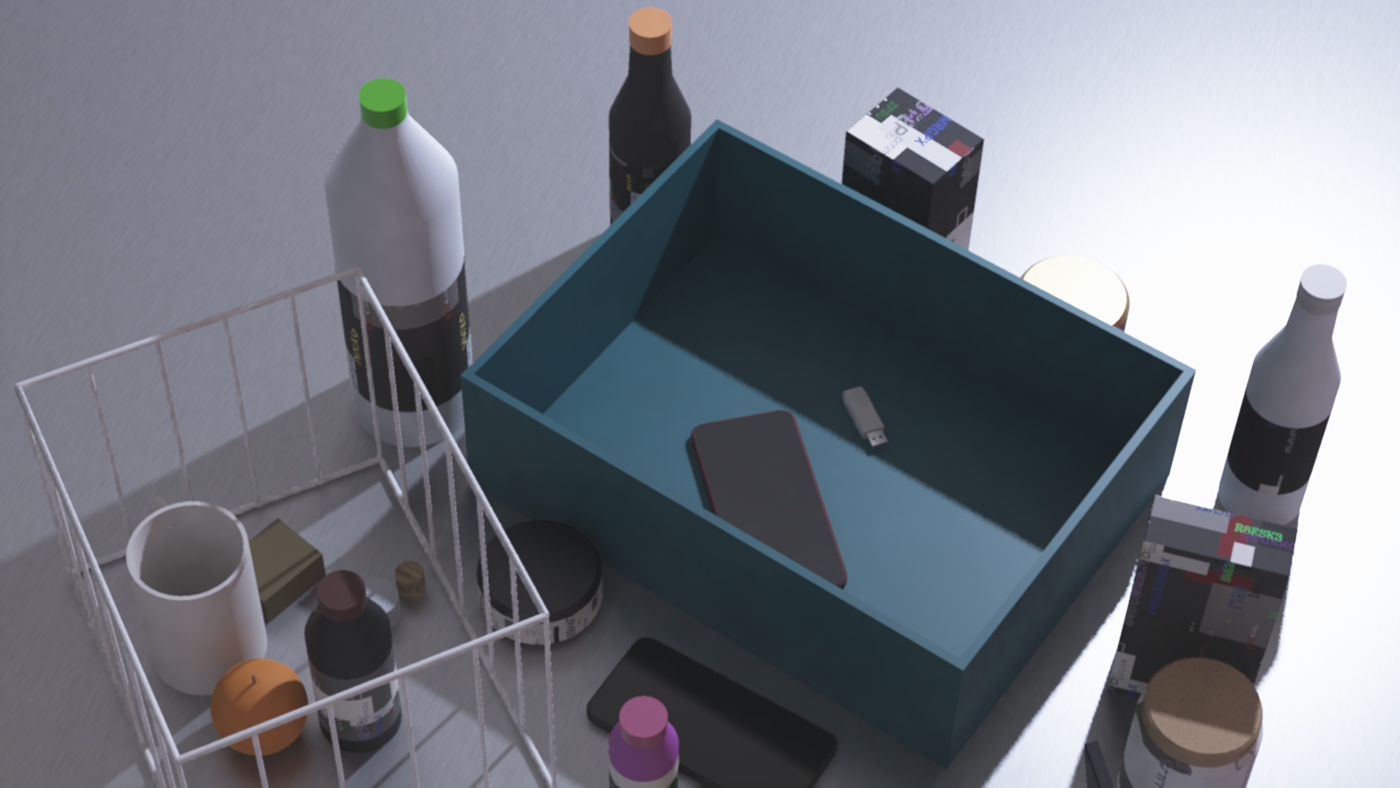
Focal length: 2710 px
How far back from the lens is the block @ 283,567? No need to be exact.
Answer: 6 feet
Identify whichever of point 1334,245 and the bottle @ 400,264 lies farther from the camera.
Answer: point 1334,245
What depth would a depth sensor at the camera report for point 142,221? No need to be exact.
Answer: 7 feet
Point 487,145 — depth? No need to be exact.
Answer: 7 feet
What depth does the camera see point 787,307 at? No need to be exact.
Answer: 7 feet
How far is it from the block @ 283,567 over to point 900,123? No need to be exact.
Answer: 2 feet
